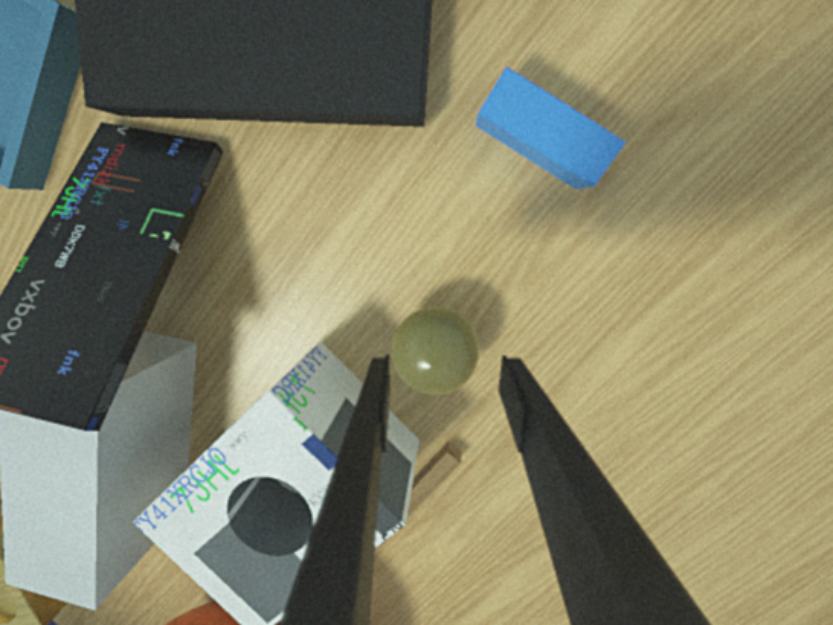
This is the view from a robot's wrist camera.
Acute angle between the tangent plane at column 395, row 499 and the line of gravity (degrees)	0
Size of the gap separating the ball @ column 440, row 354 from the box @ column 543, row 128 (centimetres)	7
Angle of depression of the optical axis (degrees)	74
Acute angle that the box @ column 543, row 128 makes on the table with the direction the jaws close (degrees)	32
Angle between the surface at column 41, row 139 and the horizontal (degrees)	90
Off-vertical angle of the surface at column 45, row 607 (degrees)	0
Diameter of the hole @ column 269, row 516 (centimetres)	4
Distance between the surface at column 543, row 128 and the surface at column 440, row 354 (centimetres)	10
